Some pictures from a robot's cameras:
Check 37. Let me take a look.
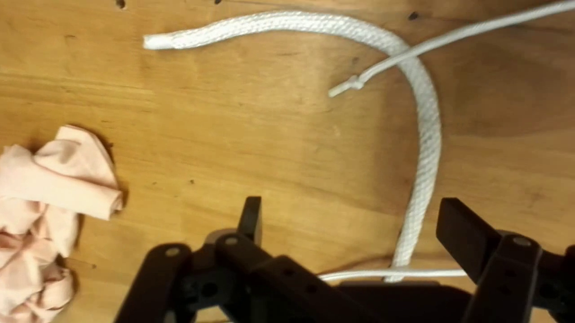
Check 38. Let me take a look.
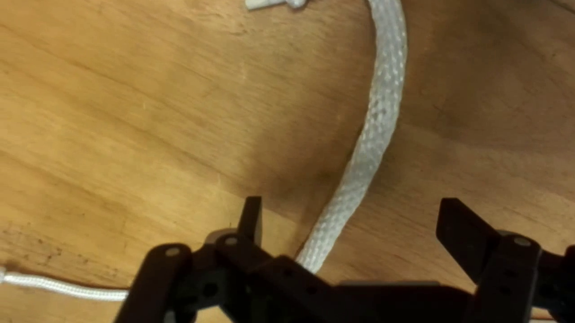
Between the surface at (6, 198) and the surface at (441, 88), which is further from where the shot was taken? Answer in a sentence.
It's the surface at (6, 198).
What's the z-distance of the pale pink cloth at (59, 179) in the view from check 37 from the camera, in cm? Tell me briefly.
Around 32 cm.
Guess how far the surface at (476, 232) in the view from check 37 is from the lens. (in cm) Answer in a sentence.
It's about 13 cm away.
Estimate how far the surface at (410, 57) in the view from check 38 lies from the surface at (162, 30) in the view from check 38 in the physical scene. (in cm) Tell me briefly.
Roughly 12 cm in a straight line.
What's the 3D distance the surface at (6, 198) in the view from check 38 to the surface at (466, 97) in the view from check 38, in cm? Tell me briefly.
~26 cm
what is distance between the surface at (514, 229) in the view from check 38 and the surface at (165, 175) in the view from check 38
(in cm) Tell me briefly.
roughly 20 cm
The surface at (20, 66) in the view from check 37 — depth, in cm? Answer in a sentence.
I'd say 33 cm.
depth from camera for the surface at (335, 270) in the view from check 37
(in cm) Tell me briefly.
Approximately 32 cm.
